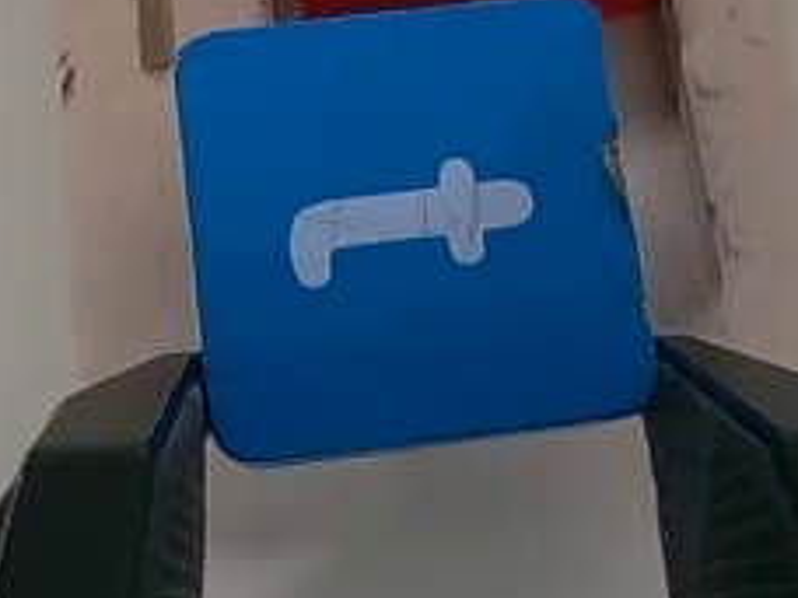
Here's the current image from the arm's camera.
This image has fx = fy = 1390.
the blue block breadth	3 centimetres
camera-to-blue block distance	9 centimetres
